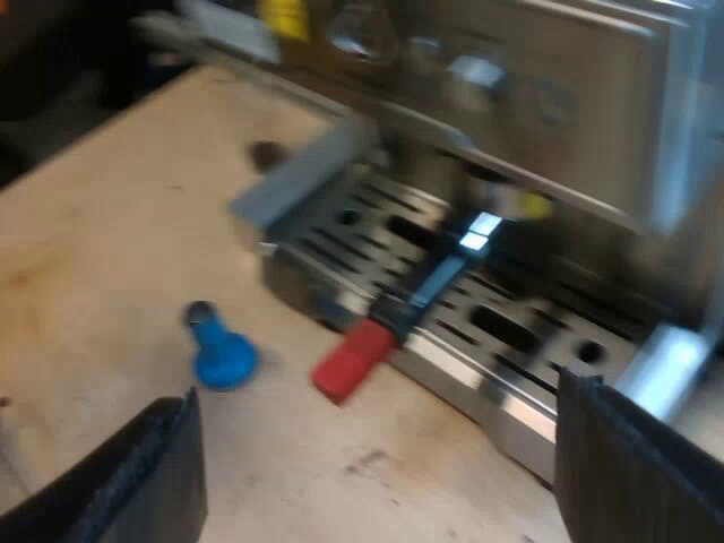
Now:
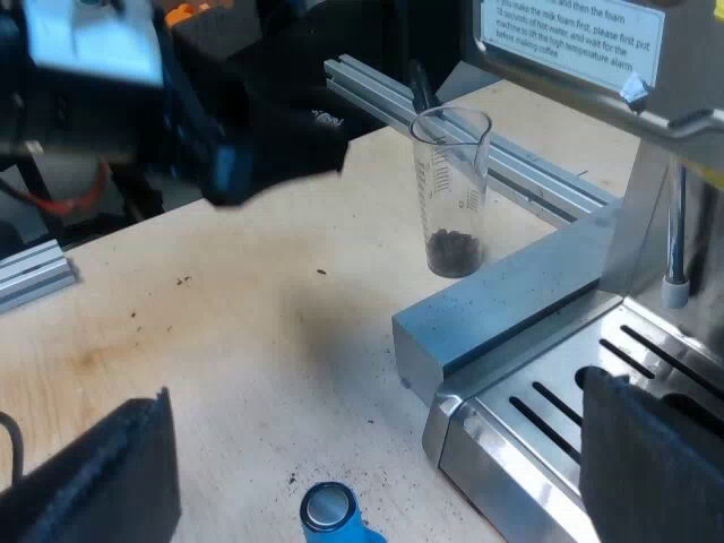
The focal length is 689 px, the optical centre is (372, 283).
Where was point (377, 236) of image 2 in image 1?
[212, 155]
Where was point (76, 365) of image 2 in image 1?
[8, 286]
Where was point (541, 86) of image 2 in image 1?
[247, 61]
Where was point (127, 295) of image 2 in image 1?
[32, 232]
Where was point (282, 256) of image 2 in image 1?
[143, 182]
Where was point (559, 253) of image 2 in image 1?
[329, 145]
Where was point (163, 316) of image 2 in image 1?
[64, 240]
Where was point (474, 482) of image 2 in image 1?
[289, 291]
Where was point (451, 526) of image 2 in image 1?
[282, 321]
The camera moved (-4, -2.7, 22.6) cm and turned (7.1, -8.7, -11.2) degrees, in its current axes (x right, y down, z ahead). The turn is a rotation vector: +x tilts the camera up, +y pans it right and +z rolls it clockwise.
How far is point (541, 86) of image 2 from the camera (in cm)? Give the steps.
Match in image 1: (247, 61)
Lens distortion: small
With the camera's turn undone = (247, 61) rotated by (-7.1, 8.7, 11.2) degrees = (390, 145)
Parallax in x = 390 - 541 = -151 px
Pixels from centre = 390 - 372 = 18 px
Depth = (focal length * move right - pixels from centre * move ahead) / parallax = (689 * (-4) - 18 * 22.6) / (-151) = (-2756 - 406.8) / (-151) = -3162.8 / (-151) = 20.9 cm
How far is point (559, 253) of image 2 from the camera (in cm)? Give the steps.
Match in image 1: (329, 145)
Lens distortion: small
With the camera's turn undone = (329, 145) rotated by (-7.1, 8.7, 11.2) degrees = (452, 236)
Parallax in x = 452 - 559 = -107 px
Pixels from centre = 452 - 372 = 80 px
Depth = (focal length * move right - pixels from centre * move ahead) / parallax = (689 * (-4) - 80 * 22.6) / (-107) = (-2756 - 1808) / (-107) = -4564 / (-107) = 42.7 cm
